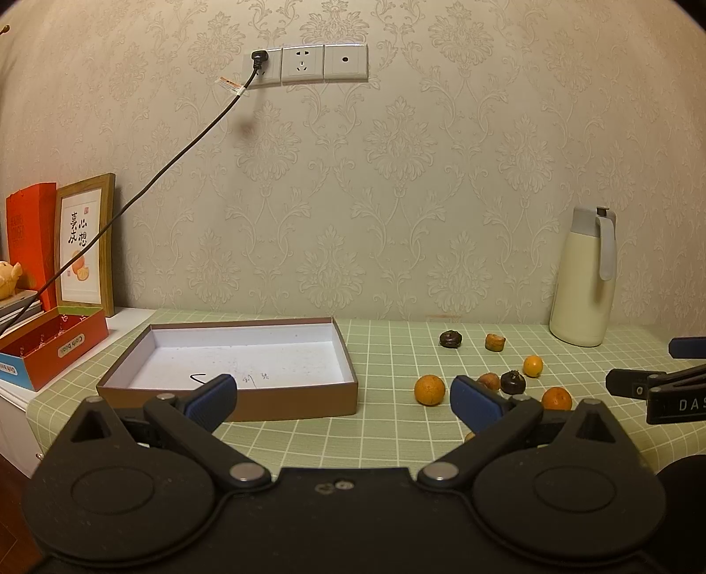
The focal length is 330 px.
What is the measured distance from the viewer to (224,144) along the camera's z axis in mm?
606

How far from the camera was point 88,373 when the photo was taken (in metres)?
0.41

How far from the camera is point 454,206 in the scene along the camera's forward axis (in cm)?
61.4

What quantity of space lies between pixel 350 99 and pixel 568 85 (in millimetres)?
508

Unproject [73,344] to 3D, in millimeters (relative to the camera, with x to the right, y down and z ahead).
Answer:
(-492, 84, 434)

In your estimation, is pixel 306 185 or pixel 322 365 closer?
pixel 322 365

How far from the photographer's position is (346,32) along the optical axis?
0.52 metres

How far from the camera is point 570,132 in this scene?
0.53 metres

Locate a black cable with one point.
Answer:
[143,190]

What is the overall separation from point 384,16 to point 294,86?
25.4 cm

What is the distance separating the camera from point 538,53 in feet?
1.59

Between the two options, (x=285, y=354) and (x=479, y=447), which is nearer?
(x=479, y=447)

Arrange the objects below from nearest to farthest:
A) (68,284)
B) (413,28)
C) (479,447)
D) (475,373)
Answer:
(479,447) → (475,373) → (413,28) → (68,284)

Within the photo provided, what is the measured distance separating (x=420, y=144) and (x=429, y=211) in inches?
5.35

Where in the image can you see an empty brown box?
(230, 367)

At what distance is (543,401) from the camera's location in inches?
13.64

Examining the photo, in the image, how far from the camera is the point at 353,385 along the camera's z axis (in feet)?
1.19

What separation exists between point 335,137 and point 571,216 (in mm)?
537

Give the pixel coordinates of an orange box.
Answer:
(49, 349)

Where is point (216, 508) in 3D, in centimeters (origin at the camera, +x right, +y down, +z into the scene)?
(-2.4, 3.9, 4.8)
